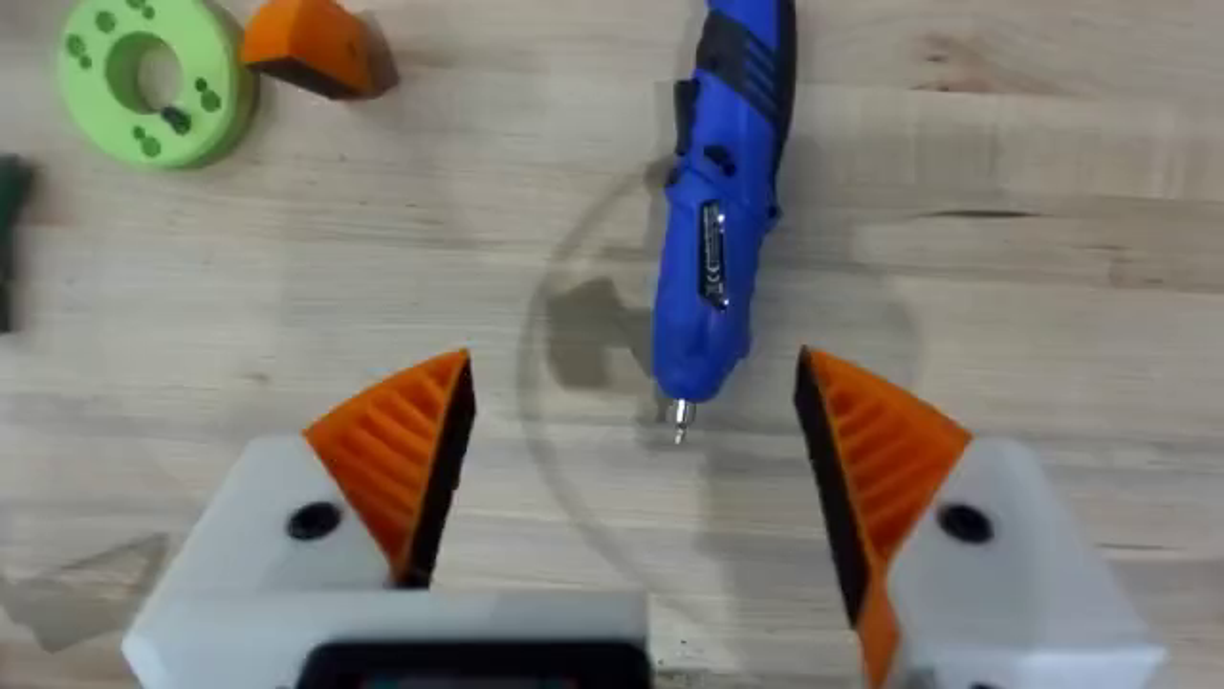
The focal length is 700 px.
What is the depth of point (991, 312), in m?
0.359
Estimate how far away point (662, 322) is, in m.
0.329
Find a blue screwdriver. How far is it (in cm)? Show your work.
Position in the image: (737, 94)
Edges: (670, 216), (773, 225)
Size in the image = √((773 - 670)² + (225 - 216)²) = 103 px
Real size ≈ 4.8 cm
Distance from the camera = focal length × real size / size in the image = 700 × 4.8 / 103 = 32.6 cm
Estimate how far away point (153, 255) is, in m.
0.371
